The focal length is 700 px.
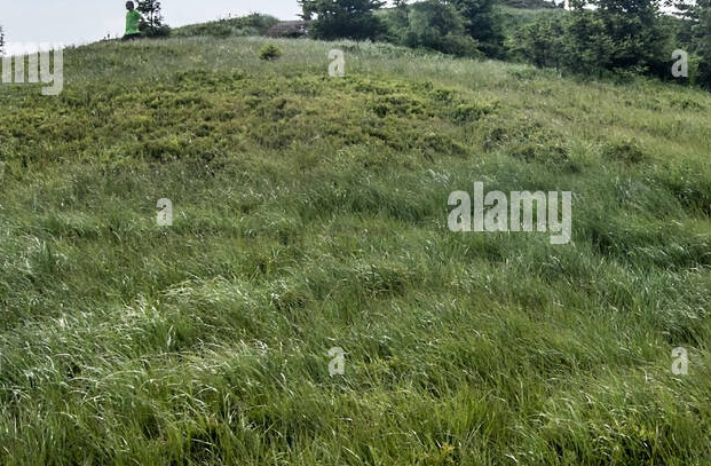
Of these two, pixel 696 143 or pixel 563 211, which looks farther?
pixel 696 143

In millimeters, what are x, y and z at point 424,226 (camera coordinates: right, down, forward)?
(1027, -99, 10180)

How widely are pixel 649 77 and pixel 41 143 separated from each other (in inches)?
861

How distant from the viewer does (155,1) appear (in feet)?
160

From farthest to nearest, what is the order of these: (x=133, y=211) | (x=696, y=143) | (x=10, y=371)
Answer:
(x=696, y=143), (x=133, y=211), (x=10, y=371)

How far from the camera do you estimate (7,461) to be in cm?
484

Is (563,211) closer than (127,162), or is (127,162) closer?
(563,211)

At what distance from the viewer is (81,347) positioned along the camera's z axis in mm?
6591

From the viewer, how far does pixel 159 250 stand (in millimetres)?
9651

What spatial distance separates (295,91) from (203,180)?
324 inches

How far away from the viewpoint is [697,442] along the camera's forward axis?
373 centimetres

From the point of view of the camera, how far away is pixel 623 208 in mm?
10159

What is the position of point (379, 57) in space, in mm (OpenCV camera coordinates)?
(1153, -7160, 29479)

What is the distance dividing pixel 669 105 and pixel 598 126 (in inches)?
281

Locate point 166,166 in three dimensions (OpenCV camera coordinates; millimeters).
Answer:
(-3452, -1244, 14583)

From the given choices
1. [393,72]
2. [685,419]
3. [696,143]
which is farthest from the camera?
[393,72]

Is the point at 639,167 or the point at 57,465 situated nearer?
the point at 57,465

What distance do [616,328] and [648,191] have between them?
18.4 ft

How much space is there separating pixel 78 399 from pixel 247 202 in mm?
6521

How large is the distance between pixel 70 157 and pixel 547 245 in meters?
11.0

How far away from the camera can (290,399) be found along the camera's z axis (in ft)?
16.5

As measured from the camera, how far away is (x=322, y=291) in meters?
7.65

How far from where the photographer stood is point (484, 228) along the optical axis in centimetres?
935
